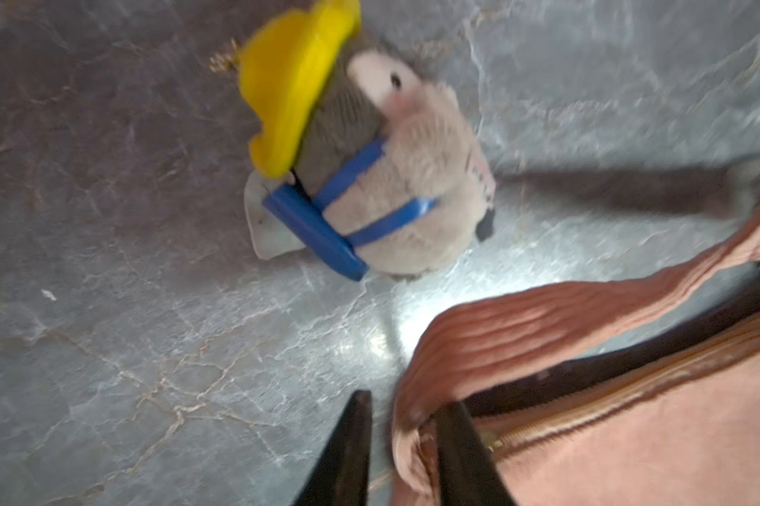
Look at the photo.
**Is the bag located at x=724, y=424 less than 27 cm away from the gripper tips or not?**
yes

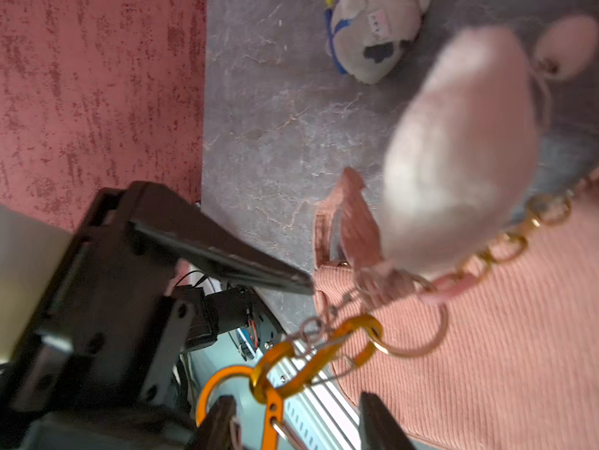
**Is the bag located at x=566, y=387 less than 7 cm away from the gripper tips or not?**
no

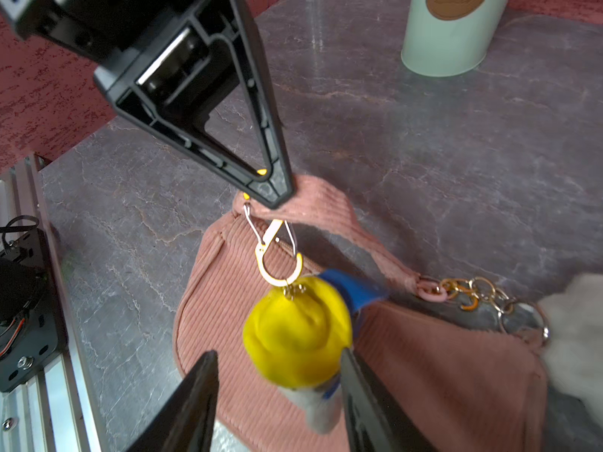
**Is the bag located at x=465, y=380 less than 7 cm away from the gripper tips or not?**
no

